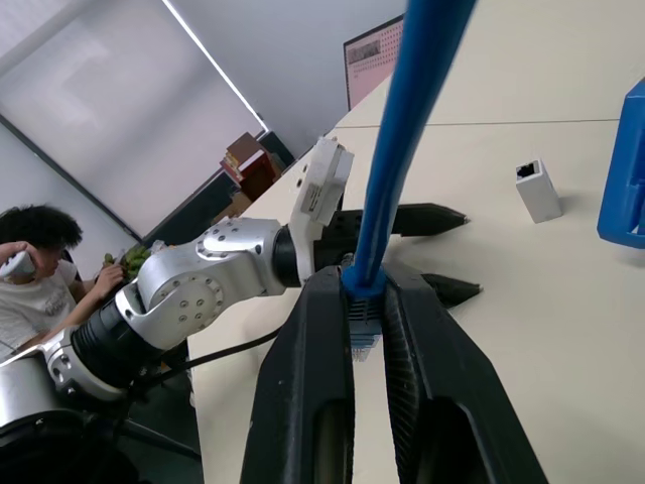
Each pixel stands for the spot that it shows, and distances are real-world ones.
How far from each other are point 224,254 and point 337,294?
0.22 meters

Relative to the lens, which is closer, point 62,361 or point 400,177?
point 400,177

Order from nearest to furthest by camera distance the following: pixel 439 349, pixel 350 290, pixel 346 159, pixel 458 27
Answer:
pixel 458 27, pixel 439 349, pixel 350 290, pixel 346 159

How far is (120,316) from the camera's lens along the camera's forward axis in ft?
0.91

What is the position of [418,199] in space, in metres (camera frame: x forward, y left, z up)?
(0.357, -0.091, 0.041)

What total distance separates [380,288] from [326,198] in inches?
6.35

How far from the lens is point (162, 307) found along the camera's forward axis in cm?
26.9

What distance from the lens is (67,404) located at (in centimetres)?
27.1

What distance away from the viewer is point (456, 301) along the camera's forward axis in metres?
0.25

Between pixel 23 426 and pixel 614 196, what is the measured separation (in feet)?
1.15

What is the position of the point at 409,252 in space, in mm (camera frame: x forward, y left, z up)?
(313, -72, -6)

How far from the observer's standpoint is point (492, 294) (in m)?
0.24

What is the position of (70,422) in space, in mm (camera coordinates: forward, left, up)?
(258, 163, -117)

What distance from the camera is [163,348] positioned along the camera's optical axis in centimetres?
28.5

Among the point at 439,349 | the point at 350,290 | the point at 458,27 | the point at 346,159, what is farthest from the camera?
the point at 346,159

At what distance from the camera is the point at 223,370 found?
0.35 m

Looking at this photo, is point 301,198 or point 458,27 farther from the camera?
point 301,198

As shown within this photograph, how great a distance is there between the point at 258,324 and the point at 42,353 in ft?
0.55

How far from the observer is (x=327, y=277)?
0.279 ft

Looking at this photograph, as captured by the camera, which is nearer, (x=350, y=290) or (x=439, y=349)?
(x=439, y=349)

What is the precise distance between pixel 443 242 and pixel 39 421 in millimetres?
295

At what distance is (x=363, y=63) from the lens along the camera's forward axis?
1.04 metres

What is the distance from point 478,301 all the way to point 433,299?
0.593 feet
